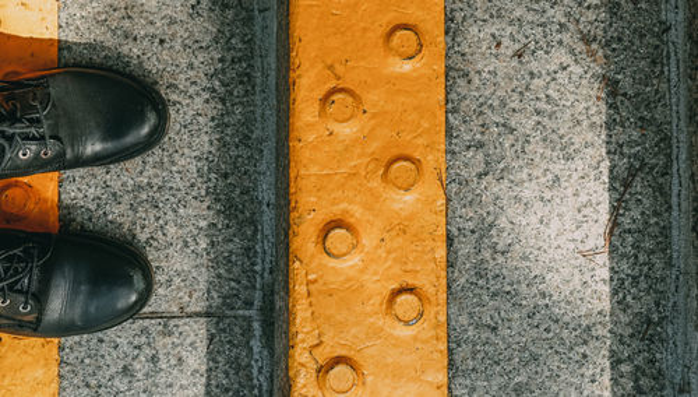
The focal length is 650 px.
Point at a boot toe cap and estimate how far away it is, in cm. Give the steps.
Position in the image: (105, 116)
Endpoints: (53, 99), (165, 130)
Size in the image = √((165 - 53)² + (130 - 99)²) = 116 px
Actual size ≈ 10.5 cm
Depth = focal length · actual size / size in the image = 650 · 10.5 / 116 = 58.8 cm
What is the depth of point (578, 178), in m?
0.626
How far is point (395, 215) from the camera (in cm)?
51.9
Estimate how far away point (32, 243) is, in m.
0.584
